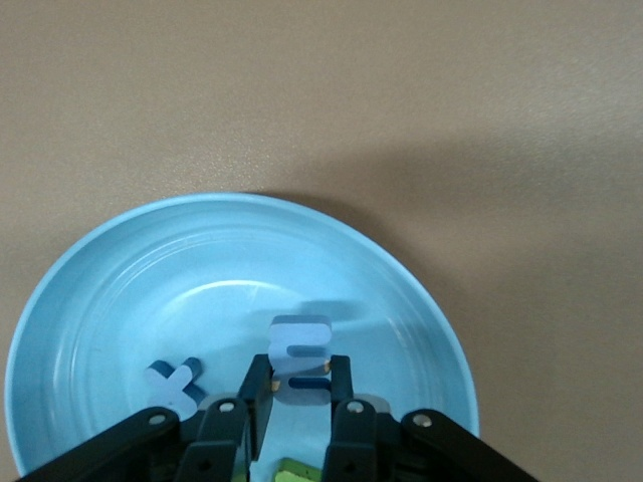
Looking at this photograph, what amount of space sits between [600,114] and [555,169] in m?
0.03

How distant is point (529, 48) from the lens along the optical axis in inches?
6.10

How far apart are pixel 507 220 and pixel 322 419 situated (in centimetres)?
12.3

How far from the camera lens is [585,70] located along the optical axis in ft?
0.51

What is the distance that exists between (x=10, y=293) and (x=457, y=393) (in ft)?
0.70

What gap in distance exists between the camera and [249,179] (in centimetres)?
17.2

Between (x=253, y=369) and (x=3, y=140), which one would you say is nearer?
(x=253, y=369)

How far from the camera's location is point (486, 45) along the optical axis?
156mm

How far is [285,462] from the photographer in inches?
7.23

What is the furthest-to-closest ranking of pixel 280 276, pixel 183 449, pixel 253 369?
pixel 280 276 > pixel 253 369 > pixel 183 449

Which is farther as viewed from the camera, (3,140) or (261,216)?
(3,140)

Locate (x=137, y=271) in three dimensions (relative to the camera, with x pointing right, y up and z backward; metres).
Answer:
(-0.083, -0.012, -0.172)

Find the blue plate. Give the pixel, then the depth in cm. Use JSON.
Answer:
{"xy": [90, 291], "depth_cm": 17.2}

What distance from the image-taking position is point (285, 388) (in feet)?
0.48

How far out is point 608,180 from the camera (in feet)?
0.53

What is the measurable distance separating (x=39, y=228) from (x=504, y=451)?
244 mm

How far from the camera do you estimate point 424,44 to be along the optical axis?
15.8 cm

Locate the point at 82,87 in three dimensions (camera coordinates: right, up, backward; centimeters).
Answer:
(-10.7, 7.0, -17.1)
